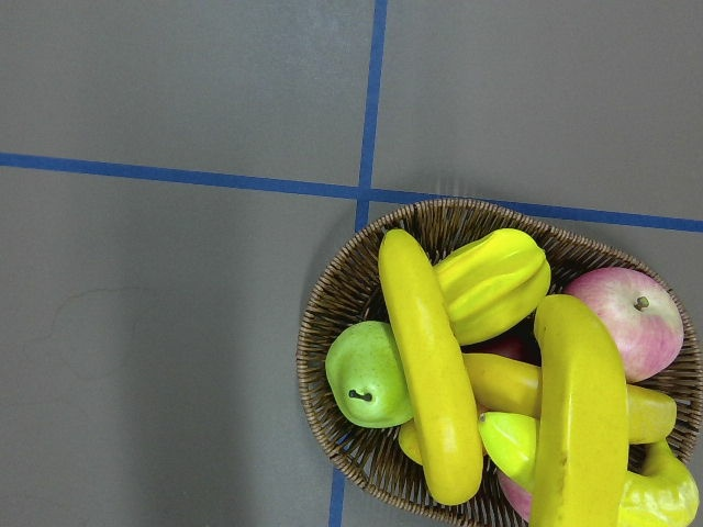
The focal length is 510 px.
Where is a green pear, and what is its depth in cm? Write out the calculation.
Location: (369, 373)
Edges: (351, 326), (380, 428)
Size in the image = sqrt((380 - 351)**2 + (428 - 326)**2) = 106 px
Actual size ~ 7.1 cm
Distance = focal length * actual size / size in the image = 510 * 7.1 / 106 = 34.2 cm
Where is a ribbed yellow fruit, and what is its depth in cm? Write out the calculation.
Location: (493, 281)
Edges: (473, 241), (514, 324)
Size in the image = sqrt((514 - 473)**2 + (324 - 241)**2) = 93 px
Actual size ~ 6.4 cm
Distance = focal length * actual size / size in the image = 510 * 6.4 / 93 = 35.1 cm
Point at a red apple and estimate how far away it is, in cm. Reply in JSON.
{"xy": [638, 324], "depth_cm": 33.2}
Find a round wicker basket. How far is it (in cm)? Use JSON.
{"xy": [331, 320], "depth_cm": 37.9}
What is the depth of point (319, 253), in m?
0.40
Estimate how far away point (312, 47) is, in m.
0.41
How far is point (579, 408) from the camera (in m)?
0.27
